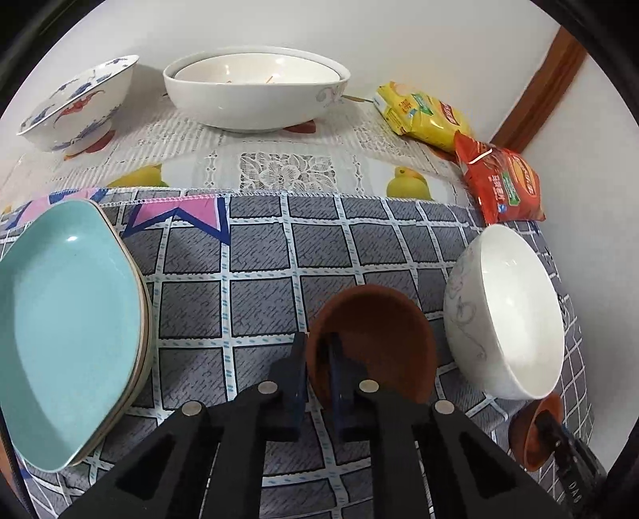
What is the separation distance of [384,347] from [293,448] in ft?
0.248

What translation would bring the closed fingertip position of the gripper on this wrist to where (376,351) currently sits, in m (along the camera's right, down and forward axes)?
(0.036, 0.008, 0.006)

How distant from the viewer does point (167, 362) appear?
0.109 metres

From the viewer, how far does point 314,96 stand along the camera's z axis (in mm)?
163

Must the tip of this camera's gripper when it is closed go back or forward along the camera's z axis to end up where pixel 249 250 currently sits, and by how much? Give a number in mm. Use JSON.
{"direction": "forward", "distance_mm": 19}

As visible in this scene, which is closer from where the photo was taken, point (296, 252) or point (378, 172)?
point (296, 252)

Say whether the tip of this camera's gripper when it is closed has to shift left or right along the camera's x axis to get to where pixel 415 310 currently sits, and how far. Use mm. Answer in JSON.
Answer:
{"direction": "right", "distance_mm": 53}

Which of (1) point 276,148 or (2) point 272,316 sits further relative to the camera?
(1) point 276,148

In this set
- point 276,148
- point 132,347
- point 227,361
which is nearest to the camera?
point 132,347

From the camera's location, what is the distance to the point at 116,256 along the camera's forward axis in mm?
93

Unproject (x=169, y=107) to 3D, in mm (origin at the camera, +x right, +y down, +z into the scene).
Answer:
(-187, -219, 216)

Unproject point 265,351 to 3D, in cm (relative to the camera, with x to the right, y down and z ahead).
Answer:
(-2.7, 4.0, 12.6)

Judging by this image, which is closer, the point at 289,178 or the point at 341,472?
the point at 341,472

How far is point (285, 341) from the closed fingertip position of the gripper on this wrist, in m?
0.016

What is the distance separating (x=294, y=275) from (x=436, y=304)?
0.104 meters

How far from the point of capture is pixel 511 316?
0.498ft

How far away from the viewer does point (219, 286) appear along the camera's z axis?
0.135 meters

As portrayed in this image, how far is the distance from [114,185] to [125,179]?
1.1cm

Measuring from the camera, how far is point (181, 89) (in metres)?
0.133

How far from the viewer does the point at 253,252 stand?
0.150m

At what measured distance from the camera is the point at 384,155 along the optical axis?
0.240m

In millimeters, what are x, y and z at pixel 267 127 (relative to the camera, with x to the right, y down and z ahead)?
(-43, -134, 186)

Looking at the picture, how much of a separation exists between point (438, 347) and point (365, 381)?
0.316ft

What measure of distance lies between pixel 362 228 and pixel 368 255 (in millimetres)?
24

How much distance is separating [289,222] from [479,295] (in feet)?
0.413

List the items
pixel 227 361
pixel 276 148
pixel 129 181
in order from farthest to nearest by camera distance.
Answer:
1. pixel 276 148
2. pixel 129 181
3. pixel 227 361

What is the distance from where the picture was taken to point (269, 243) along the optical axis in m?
0.154
